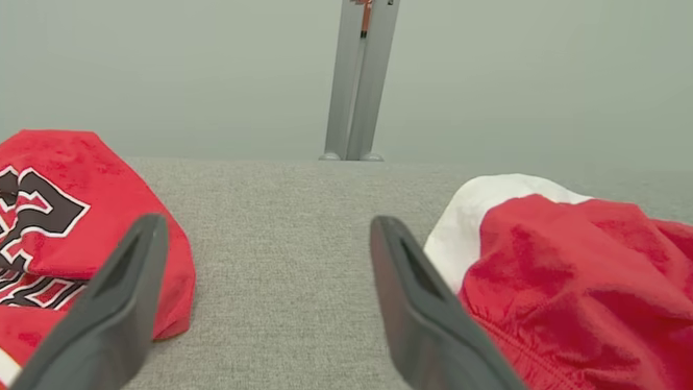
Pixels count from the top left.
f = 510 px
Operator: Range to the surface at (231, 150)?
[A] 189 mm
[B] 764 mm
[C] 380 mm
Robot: B
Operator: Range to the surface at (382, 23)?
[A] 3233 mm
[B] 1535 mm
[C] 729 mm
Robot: C
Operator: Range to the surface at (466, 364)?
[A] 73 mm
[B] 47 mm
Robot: A
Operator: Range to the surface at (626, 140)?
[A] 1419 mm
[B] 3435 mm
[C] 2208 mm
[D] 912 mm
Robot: D
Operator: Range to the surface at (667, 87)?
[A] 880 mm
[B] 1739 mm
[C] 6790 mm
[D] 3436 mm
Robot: A
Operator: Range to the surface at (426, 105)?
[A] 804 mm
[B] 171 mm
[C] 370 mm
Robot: A
